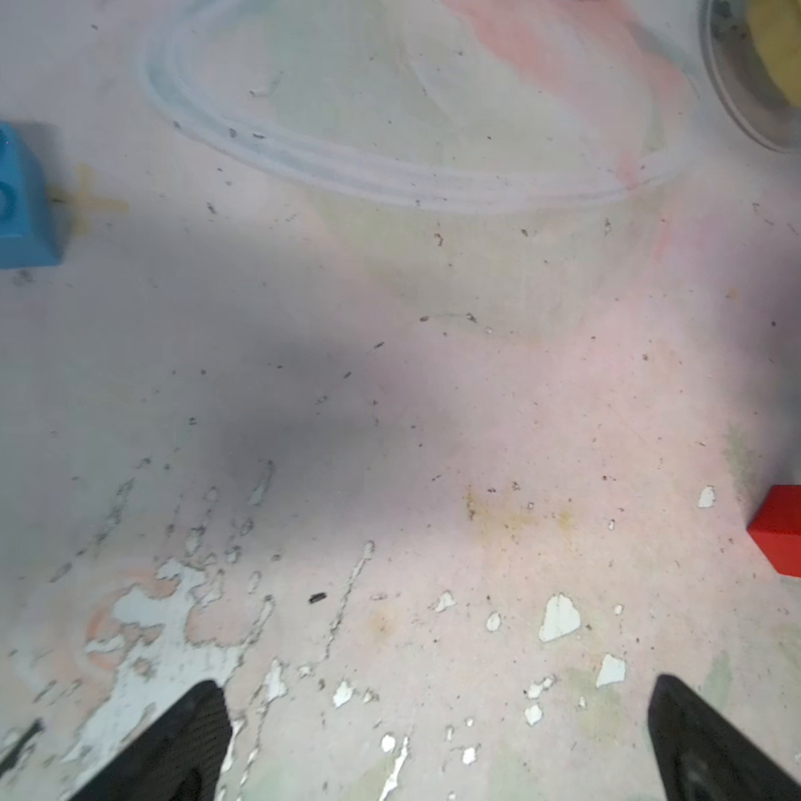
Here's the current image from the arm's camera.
From where this photo was taken, how far away is the red building block, in m?
About 0.217 metres.
Exercise: find the lateral displacement from the fingertips to the red building block. In m, please.
Right 0.176 metres.
